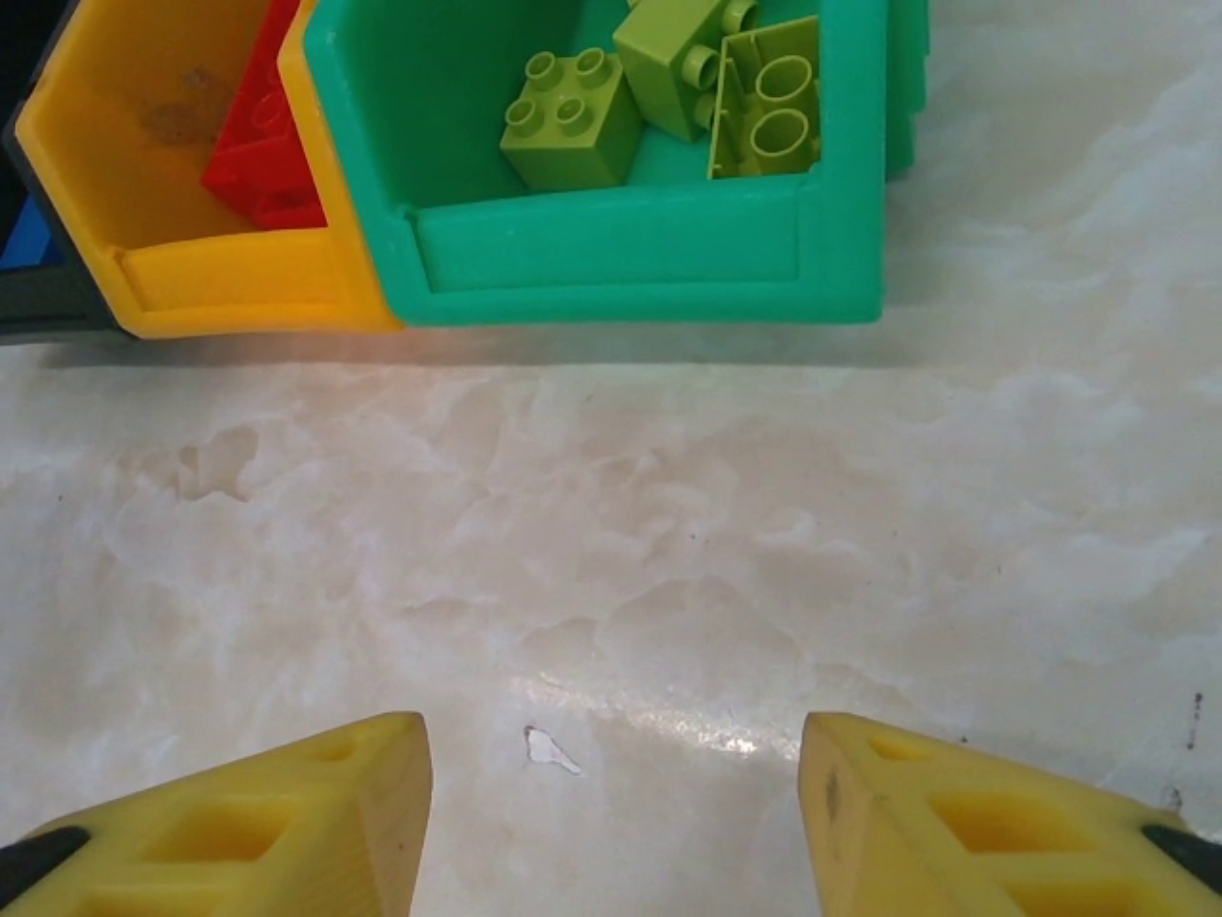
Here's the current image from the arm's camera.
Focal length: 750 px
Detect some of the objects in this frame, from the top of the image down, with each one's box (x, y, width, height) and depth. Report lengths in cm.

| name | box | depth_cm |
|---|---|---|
| lime green toy block | [613, 0, 145, 141] | 18.2 |
| yellow plastic bin | [17, 0, 384, 338] | 23.6 |
| green plastic bin | [306, 0, 622, 327] | 18.0 |
| red toy block | [202, 0, 125, 229] | 22.4 |
| black plastic bin | [0, 0, 124, 344] | 27.1 |
| lime green toy block | [708, 17, 113, 163] | 17.2 |
| lime green toy block | [500, 48, 143, 143] | 19.7 |

